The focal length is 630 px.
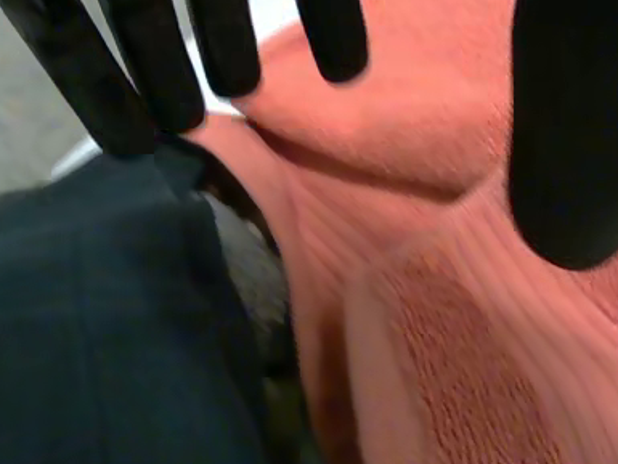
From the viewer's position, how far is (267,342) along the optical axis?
0.21 metres

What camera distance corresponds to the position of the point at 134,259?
0.17m

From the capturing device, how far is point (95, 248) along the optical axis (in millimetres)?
172

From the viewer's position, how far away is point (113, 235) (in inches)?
6.92

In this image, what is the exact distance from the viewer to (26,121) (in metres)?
0.56

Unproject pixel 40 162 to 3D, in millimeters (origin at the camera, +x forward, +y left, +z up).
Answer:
(578, 247, 64)

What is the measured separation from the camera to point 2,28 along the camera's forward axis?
0.52m

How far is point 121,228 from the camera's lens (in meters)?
0.18

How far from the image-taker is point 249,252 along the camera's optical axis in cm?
22.9

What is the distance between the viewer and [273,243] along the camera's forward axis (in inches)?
9.25
